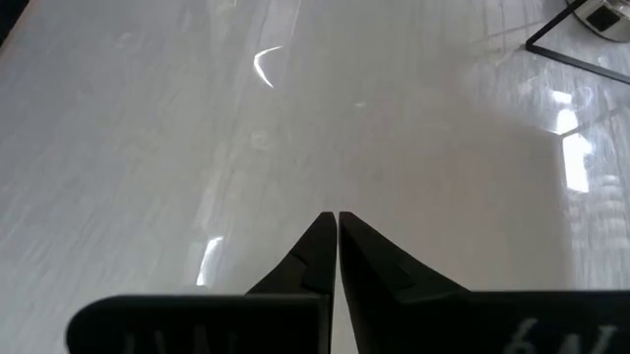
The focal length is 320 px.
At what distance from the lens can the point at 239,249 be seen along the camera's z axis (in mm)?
244

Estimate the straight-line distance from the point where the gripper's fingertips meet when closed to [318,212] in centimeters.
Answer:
15.7

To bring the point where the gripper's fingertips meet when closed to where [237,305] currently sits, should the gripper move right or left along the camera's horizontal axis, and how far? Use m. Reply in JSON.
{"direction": "left", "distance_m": 0.019}

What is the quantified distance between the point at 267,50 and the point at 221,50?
0.041 metres

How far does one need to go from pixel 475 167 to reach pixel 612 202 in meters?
0.163

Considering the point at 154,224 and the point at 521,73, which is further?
the point at 521,73

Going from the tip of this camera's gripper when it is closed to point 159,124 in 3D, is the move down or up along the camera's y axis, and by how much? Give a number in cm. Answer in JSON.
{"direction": "up", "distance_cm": 6.1}

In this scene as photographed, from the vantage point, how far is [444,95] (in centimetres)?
33.1

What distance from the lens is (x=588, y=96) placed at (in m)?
0.377

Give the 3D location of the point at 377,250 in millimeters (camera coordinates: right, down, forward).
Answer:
(15, 17, 76)

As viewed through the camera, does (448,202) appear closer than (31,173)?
No

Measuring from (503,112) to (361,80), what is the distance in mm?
160

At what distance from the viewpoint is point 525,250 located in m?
0.296

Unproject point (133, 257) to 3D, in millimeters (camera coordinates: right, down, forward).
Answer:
(-129, 57, 227)

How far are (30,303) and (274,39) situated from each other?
0.278 m

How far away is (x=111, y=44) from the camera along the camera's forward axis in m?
0.272

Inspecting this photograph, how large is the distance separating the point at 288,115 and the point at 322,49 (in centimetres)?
8.3

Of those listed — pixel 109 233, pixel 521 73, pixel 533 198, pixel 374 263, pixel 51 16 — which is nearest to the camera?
pixel 374 263

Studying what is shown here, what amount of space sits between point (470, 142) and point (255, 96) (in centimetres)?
21.4

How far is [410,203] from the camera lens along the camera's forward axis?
286 mm

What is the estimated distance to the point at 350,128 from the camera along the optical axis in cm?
29.6

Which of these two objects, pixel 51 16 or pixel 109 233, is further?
pixel 51 16

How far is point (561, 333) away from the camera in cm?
3.7

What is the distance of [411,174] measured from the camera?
0.969 ft

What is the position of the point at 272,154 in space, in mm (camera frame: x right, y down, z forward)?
(-36, -19, 272)

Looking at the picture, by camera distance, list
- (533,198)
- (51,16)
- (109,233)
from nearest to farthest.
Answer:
1. (109,233)
2. (51,16)
3. (533,198)

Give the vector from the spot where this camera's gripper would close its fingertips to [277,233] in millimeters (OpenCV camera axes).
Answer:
(-40, 26, 144)
